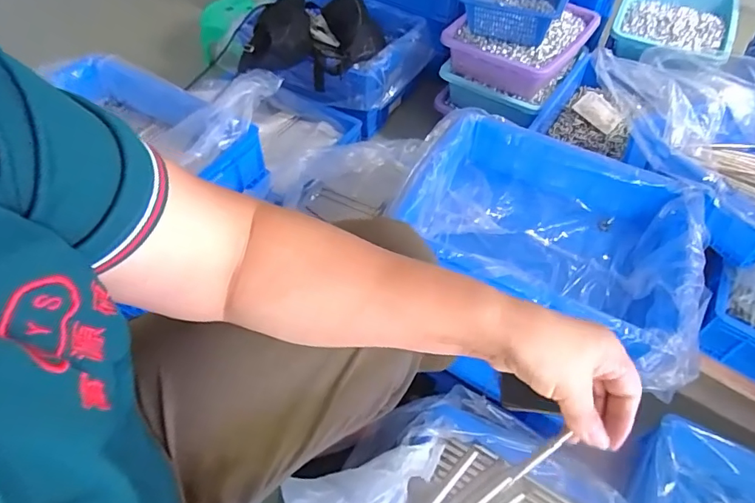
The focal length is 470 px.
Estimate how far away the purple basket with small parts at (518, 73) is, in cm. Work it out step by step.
Edge pixels: (441, 41), (599, 22)
Real size ≈ 40.3 cm
Size in pixels = sqrt((599 - 441)^2 + (41 - 22)^2) = 159 px
Distance from the camera = focal length * real size / size in pixels = 470 * 40.3 / 159 = 119.1 cm
